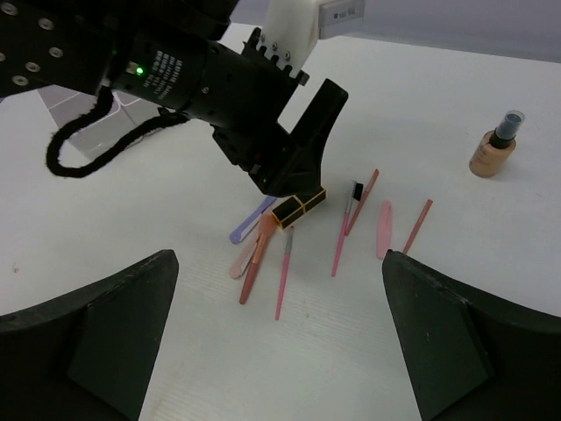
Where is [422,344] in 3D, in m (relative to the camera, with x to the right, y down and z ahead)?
(0.045, 0.042, 0.106)

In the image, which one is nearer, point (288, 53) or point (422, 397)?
point (422, 397)

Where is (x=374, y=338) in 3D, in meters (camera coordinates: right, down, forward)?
(0.106, 0.141, 0.373)

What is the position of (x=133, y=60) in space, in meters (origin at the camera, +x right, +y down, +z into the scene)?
(-0.079, -0.082, 0.188)

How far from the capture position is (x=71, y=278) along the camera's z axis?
463 mm

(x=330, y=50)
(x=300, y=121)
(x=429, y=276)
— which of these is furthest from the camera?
(x=330, y=50)

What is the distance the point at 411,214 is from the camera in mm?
433

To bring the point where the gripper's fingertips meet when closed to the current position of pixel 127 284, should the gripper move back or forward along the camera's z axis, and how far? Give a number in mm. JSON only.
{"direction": "back", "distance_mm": 46}

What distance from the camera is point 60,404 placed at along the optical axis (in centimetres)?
7.4

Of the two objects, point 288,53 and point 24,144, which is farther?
point 24,144

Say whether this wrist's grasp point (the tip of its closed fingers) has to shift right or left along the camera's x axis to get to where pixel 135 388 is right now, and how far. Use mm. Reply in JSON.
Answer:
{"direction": "left", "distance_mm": 45}

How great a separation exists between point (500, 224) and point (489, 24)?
1.110 feet

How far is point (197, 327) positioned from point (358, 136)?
337mm

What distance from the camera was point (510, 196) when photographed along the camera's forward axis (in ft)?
1.391

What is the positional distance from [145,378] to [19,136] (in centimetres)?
67.2

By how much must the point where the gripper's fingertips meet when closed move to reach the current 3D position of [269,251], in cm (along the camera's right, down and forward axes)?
(-1.0, 3.2, 29.0)

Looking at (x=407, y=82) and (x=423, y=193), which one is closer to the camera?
(x=423, y=193)

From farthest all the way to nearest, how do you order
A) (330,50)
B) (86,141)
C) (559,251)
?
(330,50), (86,141), (559,251)

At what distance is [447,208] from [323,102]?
260 mm

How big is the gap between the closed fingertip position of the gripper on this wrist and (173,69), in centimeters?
13.2

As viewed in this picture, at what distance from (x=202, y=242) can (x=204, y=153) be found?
14.8 cm

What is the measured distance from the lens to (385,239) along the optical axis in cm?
42.2

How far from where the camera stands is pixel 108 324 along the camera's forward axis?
9.2 centimetres

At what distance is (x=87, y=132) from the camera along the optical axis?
49.6 cm

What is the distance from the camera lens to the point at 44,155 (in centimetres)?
57.8

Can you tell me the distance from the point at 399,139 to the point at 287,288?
26.1 centimetres

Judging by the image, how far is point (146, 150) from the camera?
549 mm
